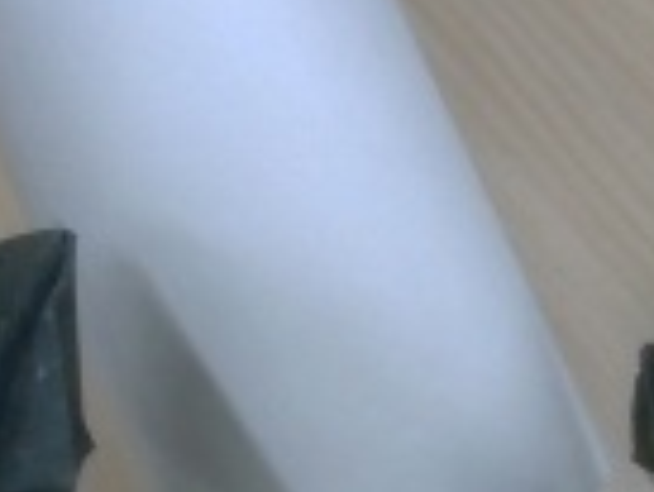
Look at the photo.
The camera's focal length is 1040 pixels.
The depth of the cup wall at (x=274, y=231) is 105 mm.
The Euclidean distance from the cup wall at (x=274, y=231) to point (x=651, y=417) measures 41 mm.
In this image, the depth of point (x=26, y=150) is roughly 113 mm.
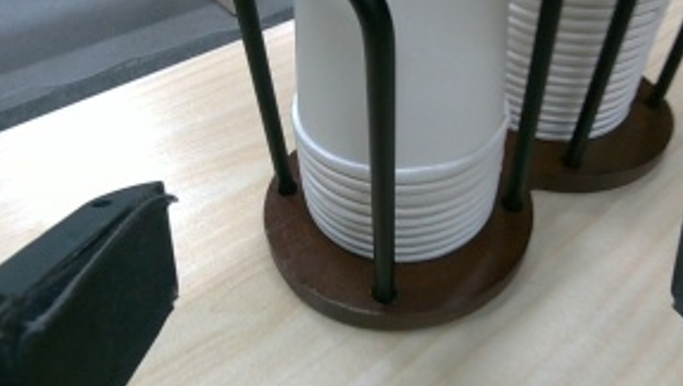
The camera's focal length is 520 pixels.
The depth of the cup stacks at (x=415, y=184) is 155 mm.
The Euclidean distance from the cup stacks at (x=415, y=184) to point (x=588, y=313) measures 82 mm.
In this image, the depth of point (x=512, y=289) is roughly 187 mm.
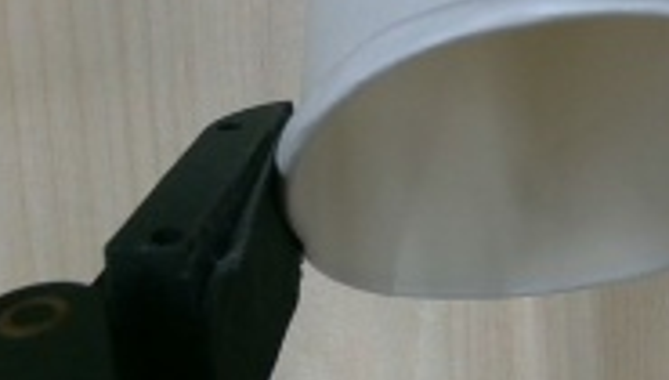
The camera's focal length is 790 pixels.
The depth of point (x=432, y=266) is 94 mm.
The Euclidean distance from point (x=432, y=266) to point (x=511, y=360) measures 110 mm.
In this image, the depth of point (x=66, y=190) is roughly 226 mm.
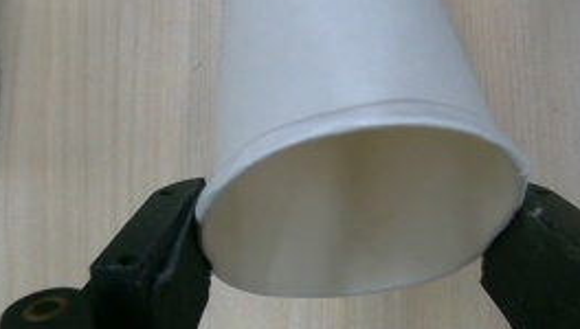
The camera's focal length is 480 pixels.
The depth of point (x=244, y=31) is 83 mm.
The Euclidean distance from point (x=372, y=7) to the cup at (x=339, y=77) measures 19 mm.
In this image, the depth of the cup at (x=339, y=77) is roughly 64 mm.
